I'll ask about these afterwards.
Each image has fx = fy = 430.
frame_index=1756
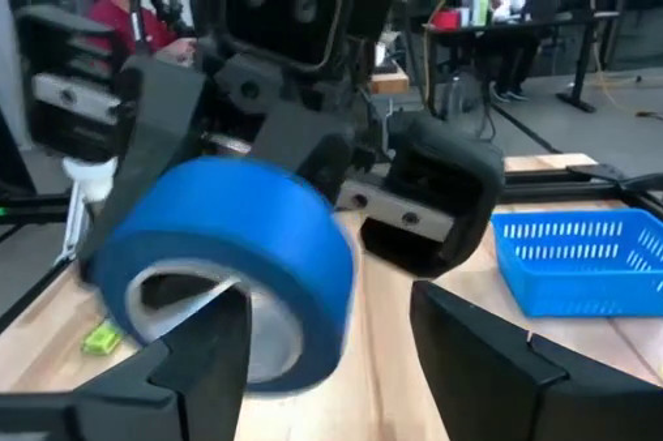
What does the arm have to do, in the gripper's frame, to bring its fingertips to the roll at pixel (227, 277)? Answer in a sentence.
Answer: Using the gripper's own axes, the move from the fingertips to the roll at pixel (227, 277) is 2.5 centimetres to the left, 1.7 centimetres up and 1.8 centimetres back.
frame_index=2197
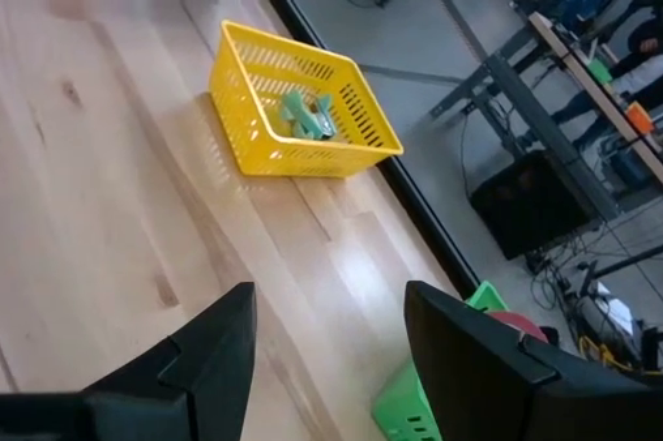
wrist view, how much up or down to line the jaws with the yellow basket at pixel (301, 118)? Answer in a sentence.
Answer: Aligning the fingers with the yellow basket at pixel (301, 118), as seen in the wrist camera, takes a vertical move of 1.9 centimetres up.
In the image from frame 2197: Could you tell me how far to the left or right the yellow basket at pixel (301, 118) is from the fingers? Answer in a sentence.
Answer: The left/right gap between the gripper fingers and the yellow basket at pixel (301, 118) measures 0.9 centimetres to the left.
